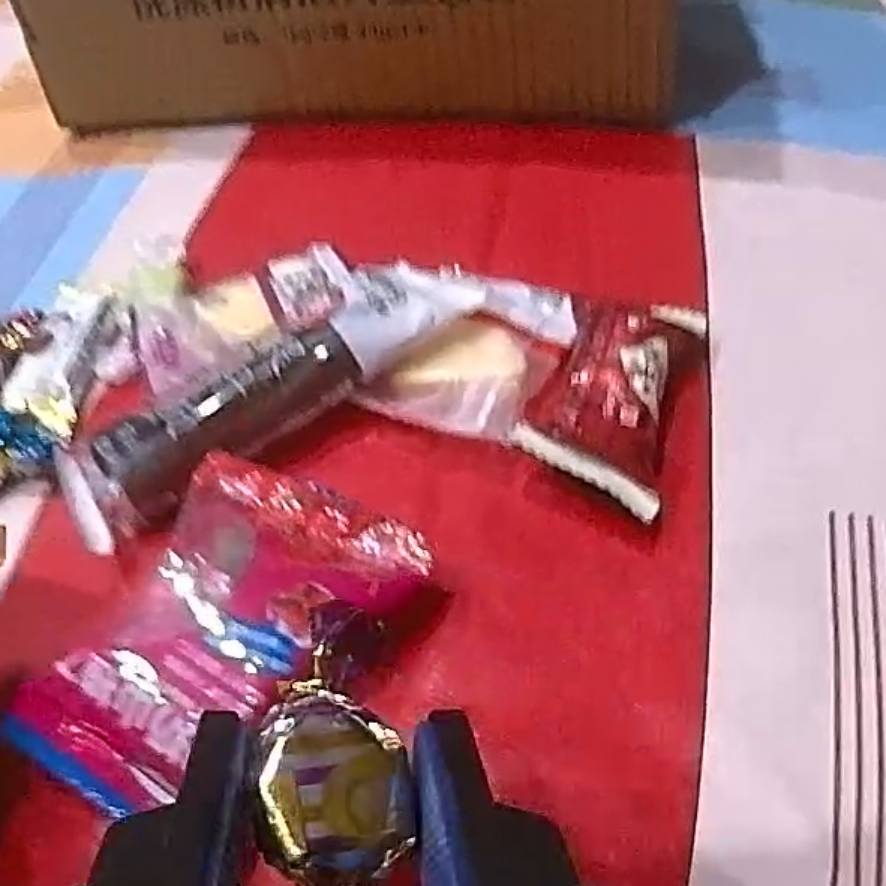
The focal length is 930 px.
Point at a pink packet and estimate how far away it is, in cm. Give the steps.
Pixel: (263, 562)
Opposite edges: (90, 798), (337, 494)
Size in pixels = √((337 - 90)² + (798 - 494)²) = 392 px
Real size ≈ 7.7 cm
Distance = focal length × real size / size in pixels = 930 × 7.7 / 392 = 18.3 cm
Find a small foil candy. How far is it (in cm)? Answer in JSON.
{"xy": [597, 420], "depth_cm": 19.0}
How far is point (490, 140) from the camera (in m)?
0.291
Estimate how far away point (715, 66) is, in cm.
30.7
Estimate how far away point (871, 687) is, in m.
0.158
